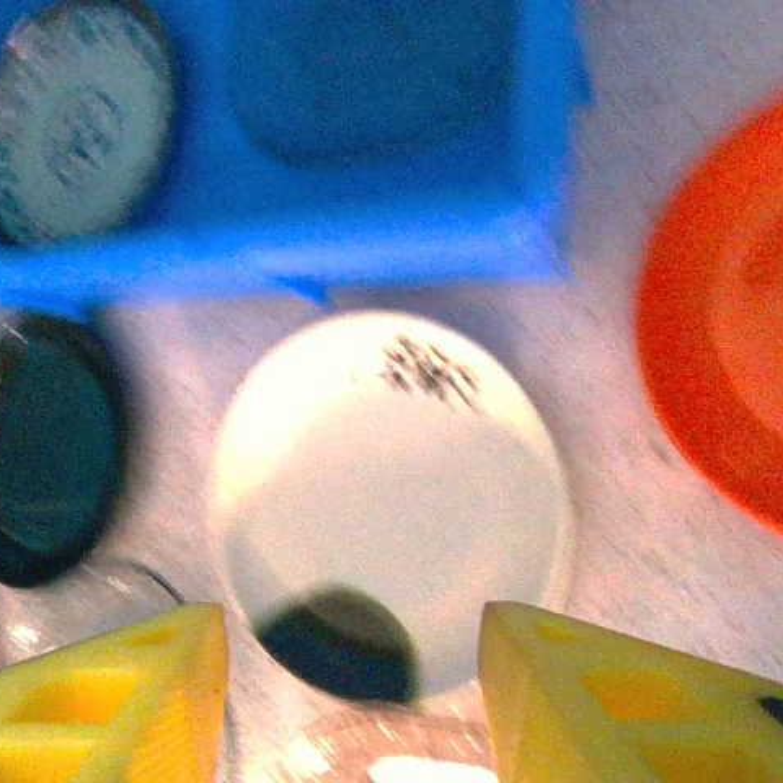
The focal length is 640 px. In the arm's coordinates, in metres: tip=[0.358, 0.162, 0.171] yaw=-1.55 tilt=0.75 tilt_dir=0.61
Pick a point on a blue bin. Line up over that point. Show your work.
Blue bin: pixel (204, 243)
Spot straight below the gripper: (548, 548)
Offset right in the image ≈ -0.078 m
Offset up in the image ≈ 0.095 m
Image right, in the arm's axes = (cos(yaw), sin(yaw)) = (cos(-1.55), sin(-1.55)) = (0.021, -1.000)
Image up, in the arm's axes = (-sin(yaw), cos(yaw)) = (1.000, 0.021)
Move = offset right * image right + offset up * image up = -0.078 * (0.021, -1.000) + 0.095 * (1.000, 0.021) = (0.093, 0.080) m
Target = tip + move = (0.358, 0.162) + (0.093, 0.080) = (0.451, 0.242) m
Length of the move = sqrt(0.093^2 + 0.080^2) = 0.123 m
Lined up before the move (within 0.02 m)? 0.123 >= 0.02, so no
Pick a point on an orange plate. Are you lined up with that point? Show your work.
Orange plate: pixel (752, 281)
Spot straight below the gripper: (548, 548)
Offset right in the image ≈ 0.070 m
Offset up in the image ≈ 0.087 m
Image right, in the arm's axes = (cos(yaw), sin(yaw)) = (cos(-1.55), sin(-1.55)) = (0.021, -1.000)
Image up, in the arm's axes = (-sin(yaw), cos(yaw)) = (1.000, 0.021)
Move = offset right * image right + offset up * image up = 0.070 * (0.021, -1.000) + 0.087 * (1.000, 0.021) = (0.088, -0.068) m
Target = tip + move = (0.358, 0.162) + (0.088, -0.068) = (0.446, 0.094) m
Length of the move = sqrt(0.088^2 + (-0.068)^2) = 0.111 m
Lined up (within 0.02 m)? 0.111 >= 0.02, so no
